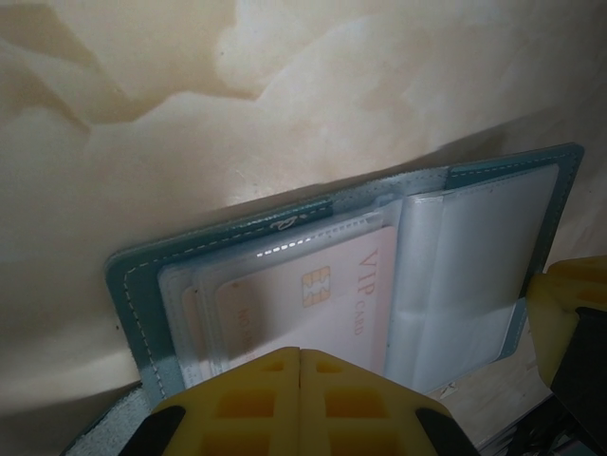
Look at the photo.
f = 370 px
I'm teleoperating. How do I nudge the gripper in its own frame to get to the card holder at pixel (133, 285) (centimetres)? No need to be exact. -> 4 centimeters left; 2 centimeters up; 0 centimeters forward
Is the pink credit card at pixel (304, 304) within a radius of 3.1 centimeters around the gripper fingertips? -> yes
